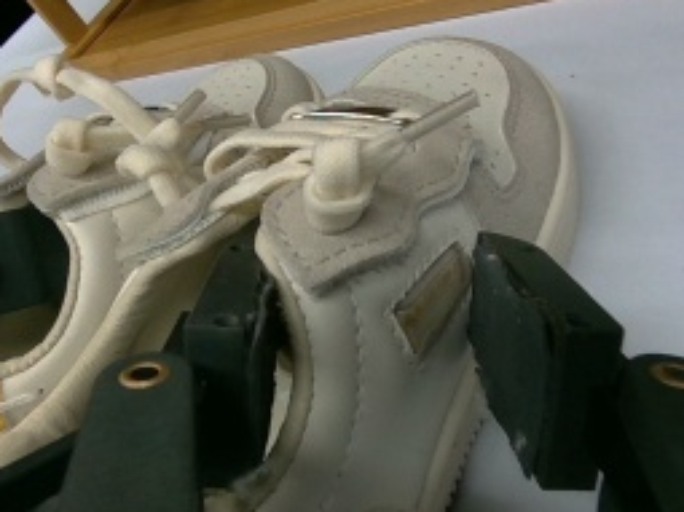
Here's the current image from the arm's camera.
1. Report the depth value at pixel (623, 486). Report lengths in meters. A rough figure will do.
Roughly 0.06 m.
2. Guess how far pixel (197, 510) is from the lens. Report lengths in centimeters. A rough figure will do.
Roughly 5 cm.
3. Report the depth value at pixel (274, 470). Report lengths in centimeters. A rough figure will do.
Roughly 8 cm.
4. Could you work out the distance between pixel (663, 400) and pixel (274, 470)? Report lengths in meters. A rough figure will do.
Roughly 0.05 m.
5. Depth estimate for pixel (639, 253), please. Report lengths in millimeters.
Roughly 135 mm.
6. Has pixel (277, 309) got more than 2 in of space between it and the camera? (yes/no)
Yes.
